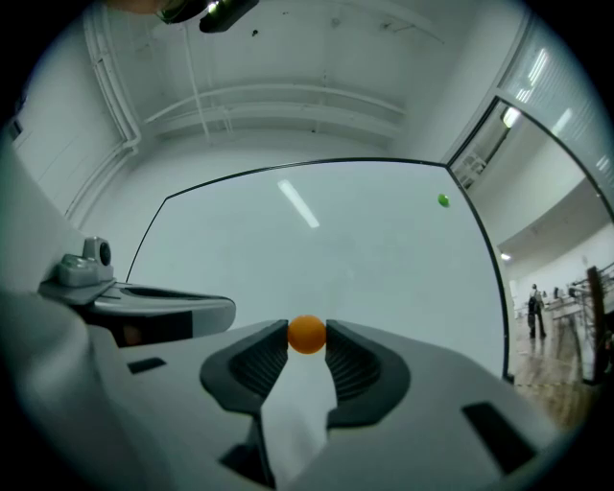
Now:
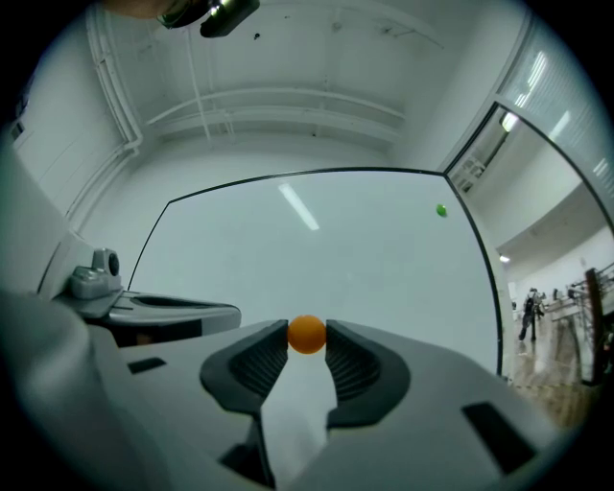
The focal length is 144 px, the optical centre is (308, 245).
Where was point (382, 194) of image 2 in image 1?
[382, 185]
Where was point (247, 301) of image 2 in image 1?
[242, 296]
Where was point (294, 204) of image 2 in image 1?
[291, 196]
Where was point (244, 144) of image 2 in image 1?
[242, 140]
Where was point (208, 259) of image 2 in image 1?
[204, 253]
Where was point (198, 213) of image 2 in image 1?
[194, 208]
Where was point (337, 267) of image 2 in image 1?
[336, 259]
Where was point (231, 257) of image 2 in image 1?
[227, 251]
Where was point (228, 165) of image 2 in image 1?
[227, 162]
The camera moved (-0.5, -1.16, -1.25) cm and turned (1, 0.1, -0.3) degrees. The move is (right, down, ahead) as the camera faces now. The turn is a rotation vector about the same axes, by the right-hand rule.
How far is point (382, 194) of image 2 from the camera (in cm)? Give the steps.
Same point in image 1: (382, 185)
Lens distortion: too large to triangulate
Estimated depth ~ 33.0 cm
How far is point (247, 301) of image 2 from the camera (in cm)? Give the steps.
Same point in image 1: (242, 296)
Lens distortion: small
With the camera's turn undone = (242, 296) rotated by (-1, -0.1, 0.3) degrees = (241, 299)
Parallax in x = 241 - 247 = -6 px, too small to triangulate
Estimated depth ~ 26.4 cm
